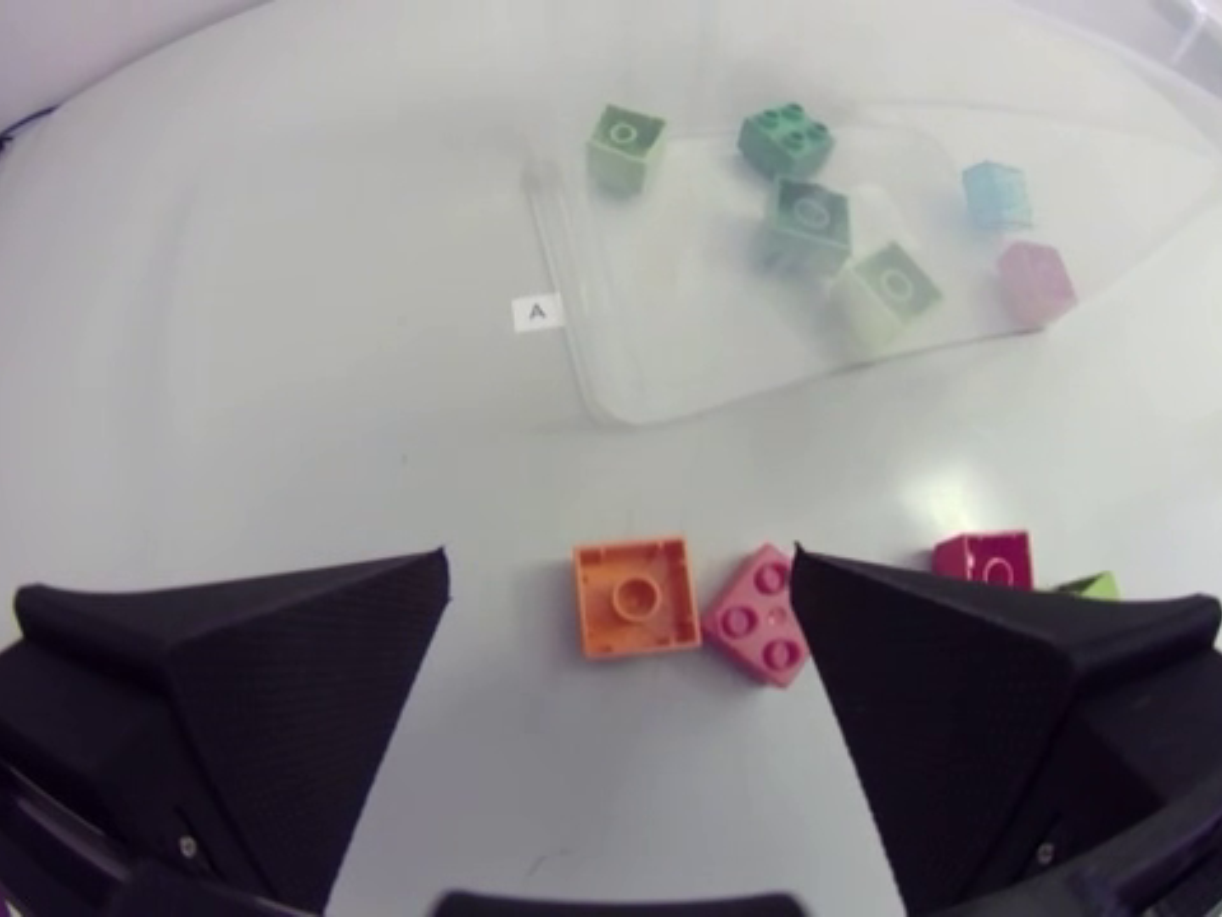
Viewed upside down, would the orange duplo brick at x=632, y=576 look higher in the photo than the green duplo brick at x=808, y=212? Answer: Yes
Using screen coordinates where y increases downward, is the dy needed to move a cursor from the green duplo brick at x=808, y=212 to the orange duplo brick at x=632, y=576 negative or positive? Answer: Positive
